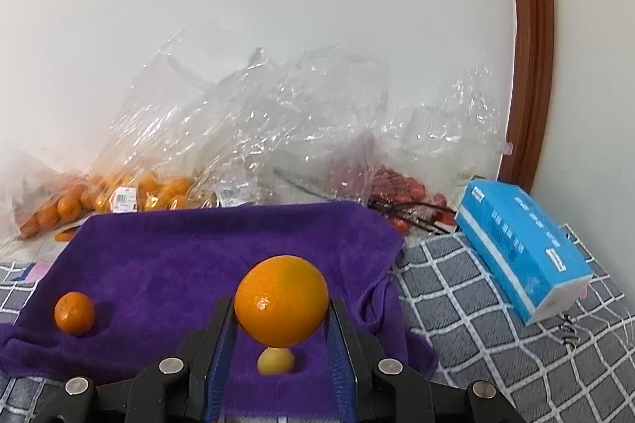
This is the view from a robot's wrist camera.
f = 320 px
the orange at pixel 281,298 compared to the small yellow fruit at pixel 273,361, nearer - the orange
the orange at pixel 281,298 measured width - 33 mm
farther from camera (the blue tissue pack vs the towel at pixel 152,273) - the towel
